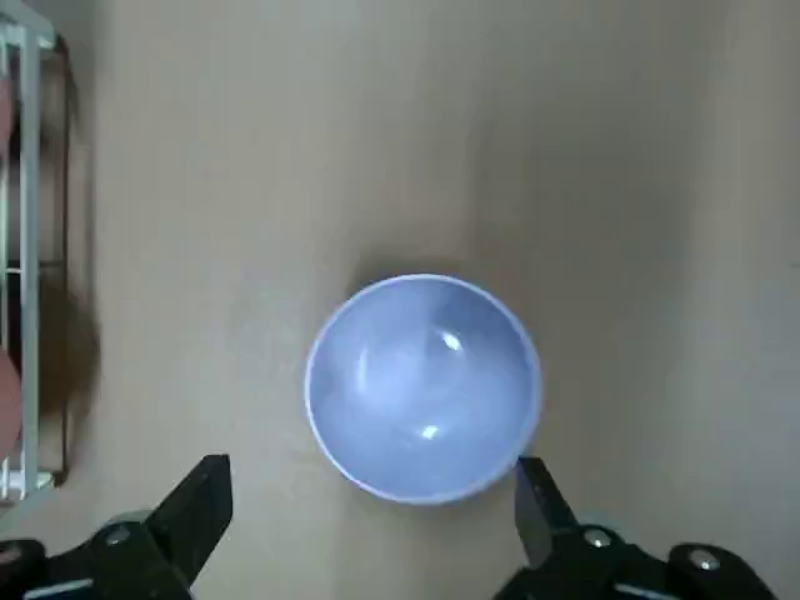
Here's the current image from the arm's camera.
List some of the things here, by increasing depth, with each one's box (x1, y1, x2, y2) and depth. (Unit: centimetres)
1. pink plate: [0, 350, 21, 460]; 29.0 cm
2. white wire rack: [0, 0, 56, 501]; 29.6 cm
3. light blue bowl: [305, 275, 541, 505]; 32.0 cm

